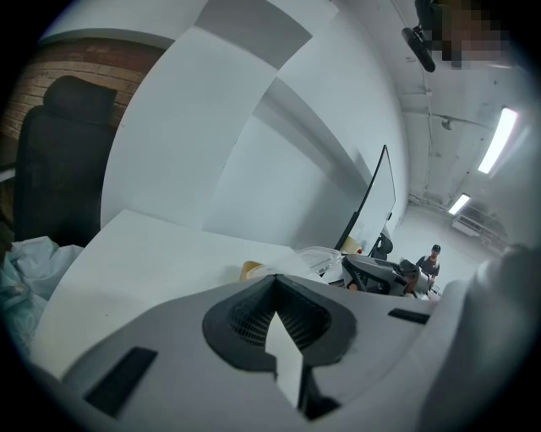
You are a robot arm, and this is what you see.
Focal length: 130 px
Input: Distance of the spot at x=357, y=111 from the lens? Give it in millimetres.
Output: 654 mm from the camera.
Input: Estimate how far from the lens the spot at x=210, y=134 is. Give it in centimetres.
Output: Around 35.5 cm.
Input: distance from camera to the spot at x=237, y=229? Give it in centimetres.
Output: Roughly 74.4 cm from the viewpoint.
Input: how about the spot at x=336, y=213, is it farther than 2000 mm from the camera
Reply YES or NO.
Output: NO.
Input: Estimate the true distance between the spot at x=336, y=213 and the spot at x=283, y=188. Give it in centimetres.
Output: About 70.7 cm.
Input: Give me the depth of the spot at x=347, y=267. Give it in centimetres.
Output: It's about 17.6 cm away.
